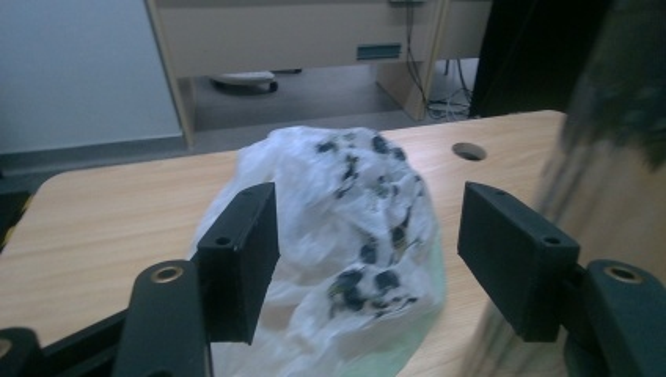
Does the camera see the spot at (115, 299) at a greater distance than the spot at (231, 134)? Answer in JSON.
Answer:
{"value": false}
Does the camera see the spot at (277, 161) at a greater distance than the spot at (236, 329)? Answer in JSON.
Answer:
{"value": true}
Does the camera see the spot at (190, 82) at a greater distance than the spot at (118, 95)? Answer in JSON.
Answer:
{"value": true}
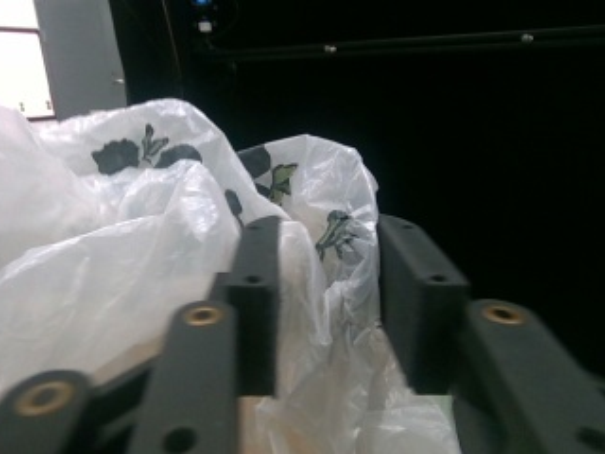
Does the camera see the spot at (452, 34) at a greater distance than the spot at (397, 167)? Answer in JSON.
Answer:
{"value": false}
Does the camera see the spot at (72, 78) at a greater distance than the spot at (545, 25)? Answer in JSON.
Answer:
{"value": true}
